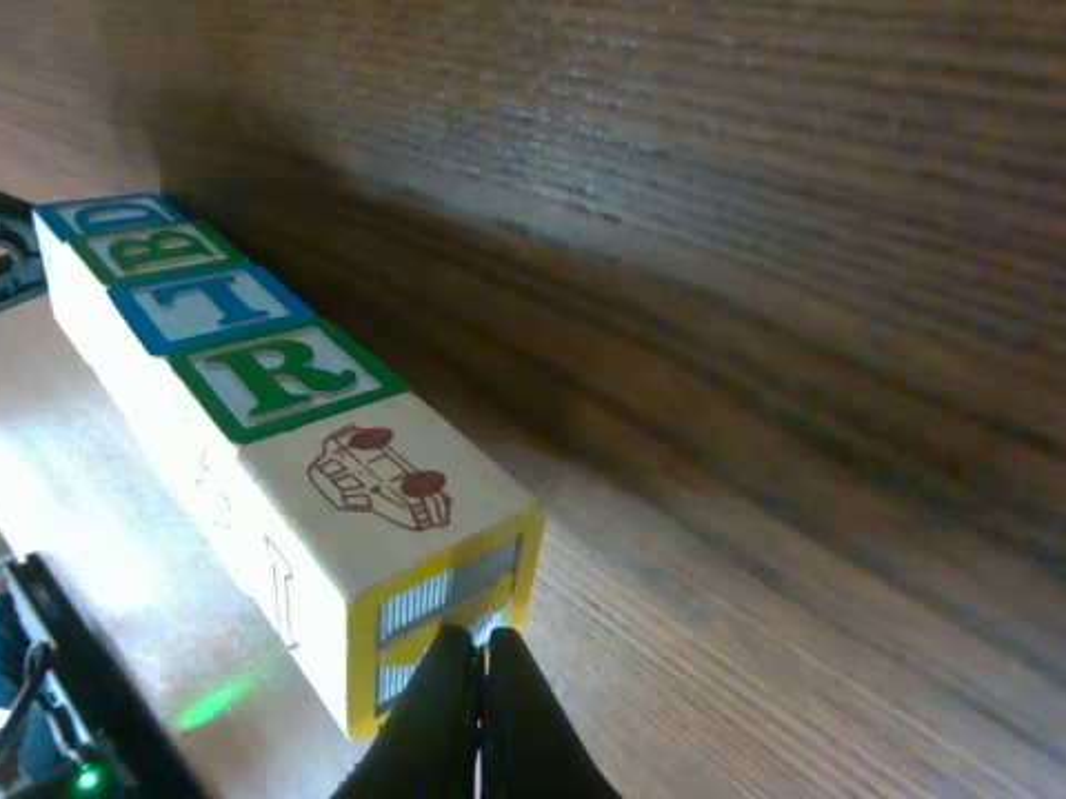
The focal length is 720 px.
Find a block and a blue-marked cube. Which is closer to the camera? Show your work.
Block: pixel (374, 531), depth ≈ 8.8 cm
Blue-marked cube: pixel (185, 311), depth ≈ 13.1 cm
Depths: 8.8 < 13.1
Answer: block
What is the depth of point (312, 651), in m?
0.093
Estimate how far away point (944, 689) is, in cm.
8.2
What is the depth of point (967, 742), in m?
0.082
